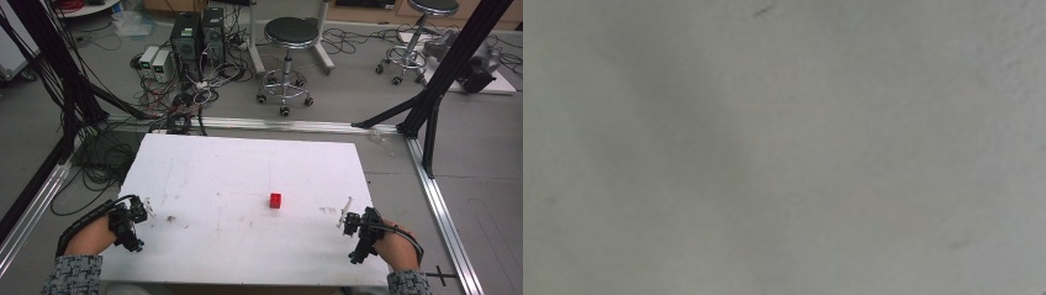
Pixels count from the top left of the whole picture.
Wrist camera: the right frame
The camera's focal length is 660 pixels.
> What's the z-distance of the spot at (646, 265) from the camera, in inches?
6.8 inches.
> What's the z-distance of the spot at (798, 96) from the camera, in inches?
6.3 inches.
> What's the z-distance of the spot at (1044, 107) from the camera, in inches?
6.7 inches.
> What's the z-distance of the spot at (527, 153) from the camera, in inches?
6.1 inches.
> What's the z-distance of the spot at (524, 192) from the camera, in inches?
6.2 inches.
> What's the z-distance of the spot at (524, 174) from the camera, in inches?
6.2 inches.
